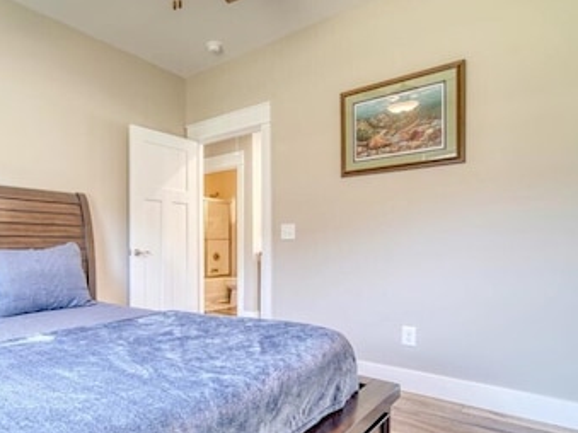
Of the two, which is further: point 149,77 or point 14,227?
point 149,77

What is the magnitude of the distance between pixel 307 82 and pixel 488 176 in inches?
58.4

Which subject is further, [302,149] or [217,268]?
[217,268]

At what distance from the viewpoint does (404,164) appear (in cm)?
300

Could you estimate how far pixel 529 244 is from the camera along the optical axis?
2.63m

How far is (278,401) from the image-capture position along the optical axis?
1.12 meters

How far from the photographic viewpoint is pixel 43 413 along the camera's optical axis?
0.71m

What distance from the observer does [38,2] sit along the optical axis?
2688 millimetres

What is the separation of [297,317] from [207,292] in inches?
117

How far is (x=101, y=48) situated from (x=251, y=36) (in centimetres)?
125

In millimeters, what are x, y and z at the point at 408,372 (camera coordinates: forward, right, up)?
(2879, 751, -1059)

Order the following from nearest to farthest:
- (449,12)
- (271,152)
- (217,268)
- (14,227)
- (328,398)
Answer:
1. (328,398)
2. (14,227)
3. (449,12)
4. (271,152)
5. (217,268)

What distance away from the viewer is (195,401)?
0.89 metres

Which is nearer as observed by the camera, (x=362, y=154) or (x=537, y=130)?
(x=537, y=130)

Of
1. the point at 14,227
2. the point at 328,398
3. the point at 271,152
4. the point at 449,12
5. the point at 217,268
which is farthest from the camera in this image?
the point at 217,268

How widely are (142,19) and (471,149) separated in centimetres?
246

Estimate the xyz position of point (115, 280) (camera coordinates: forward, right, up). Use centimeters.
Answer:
(321, -150, -55)

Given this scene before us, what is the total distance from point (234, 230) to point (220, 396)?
19.2 feet

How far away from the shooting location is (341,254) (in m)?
3.19

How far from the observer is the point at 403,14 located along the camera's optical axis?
3088 mm

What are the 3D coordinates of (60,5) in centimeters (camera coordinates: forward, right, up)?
(276, -165, 150)

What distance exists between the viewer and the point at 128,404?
0.81m

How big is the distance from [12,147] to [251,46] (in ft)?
7.02
